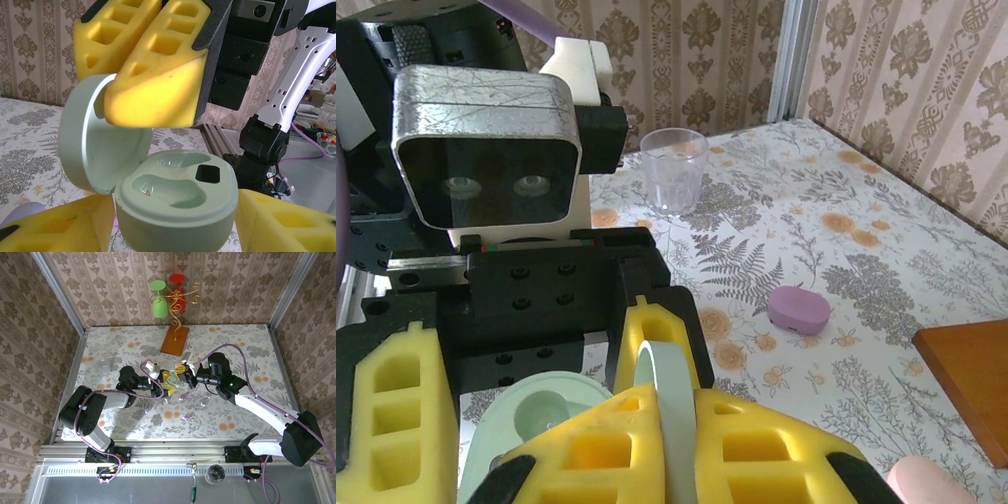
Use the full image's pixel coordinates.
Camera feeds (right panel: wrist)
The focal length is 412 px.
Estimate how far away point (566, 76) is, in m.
0.123
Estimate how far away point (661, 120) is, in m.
0.743
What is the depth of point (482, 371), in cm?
15.8
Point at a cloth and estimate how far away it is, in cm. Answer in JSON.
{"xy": [840, 242], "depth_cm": 50.4}
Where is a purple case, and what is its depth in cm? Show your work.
Position in the image: (799, 310)
Edge pixels: (769, 300), (828, 320)
Apparent size = sqrt((828 - 769)**2 + (320 - 300)**2) = 62 px
Actual size ~ 5.7 cm
Depth = focal length * actual size / apparent size = 412 * 5.7 / 62 = 37.9 cm
